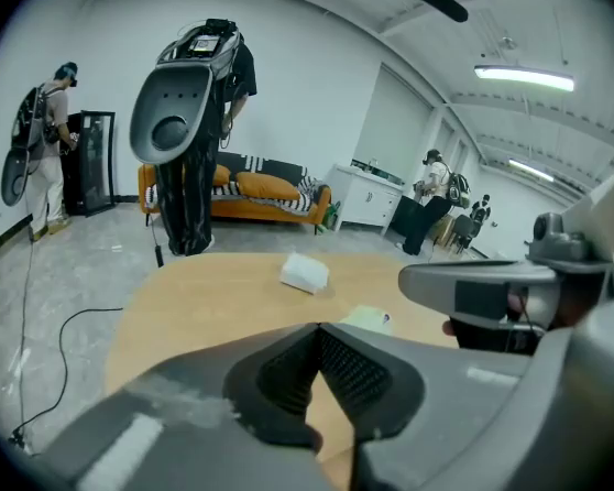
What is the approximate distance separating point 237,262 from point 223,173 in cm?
117.0

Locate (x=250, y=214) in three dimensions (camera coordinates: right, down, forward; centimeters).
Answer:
(-49.5, -27.1, 139.0)

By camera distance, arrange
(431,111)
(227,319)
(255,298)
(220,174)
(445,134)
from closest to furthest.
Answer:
1. (227,319)
2. (255,298)
3. (220,174)
4. (431,111)
5. (445,134)

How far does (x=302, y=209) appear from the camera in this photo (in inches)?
58.56

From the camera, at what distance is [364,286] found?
1.604 feet

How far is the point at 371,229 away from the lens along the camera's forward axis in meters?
2.449

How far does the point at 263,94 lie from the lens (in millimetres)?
1325

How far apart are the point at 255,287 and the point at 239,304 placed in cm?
6.1

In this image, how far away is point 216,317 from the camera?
0.961ft

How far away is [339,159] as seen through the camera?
1.991m

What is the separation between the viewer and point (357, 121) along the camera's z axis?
1773mm

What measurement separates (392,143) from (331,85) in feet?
4.404

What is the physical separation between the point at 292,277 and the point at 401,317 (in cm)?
31.9

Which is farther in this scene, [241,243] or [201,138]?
[241,243]

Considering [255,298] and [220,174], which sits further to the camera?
[220,174]

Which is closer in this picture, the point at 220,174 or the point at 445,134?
the point at 220,174

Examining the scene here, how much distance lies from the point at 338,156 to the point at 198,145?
69.22 inches

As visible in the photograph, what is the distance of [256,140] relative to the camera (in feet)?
5.168

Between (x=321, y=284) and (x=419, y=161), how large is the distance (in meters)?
3.308

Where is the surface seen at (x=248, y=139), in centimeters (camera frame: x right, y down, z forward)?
(-64.3, -113.7, 154.3)

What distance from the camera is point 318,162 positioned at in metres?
1.933

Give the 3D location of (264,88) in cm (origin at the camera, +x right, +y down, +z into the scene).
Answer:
(-45.9, -162.0, 129.4)

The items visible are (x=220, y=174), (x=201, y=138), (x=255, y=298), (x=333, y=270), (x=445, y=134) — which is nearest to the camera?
(x=255, y=298)
